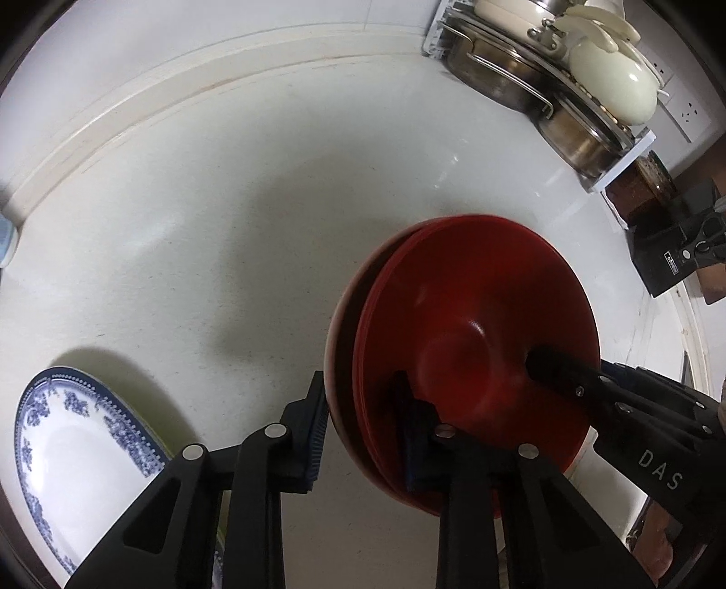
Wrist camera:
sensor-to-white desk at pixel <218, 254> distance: 15.9 cm.
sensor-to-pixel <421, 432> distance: 7.6 cm.
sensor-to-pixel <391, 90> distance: 25.8 cm.
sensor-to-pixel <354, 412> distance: 8.3 cm.
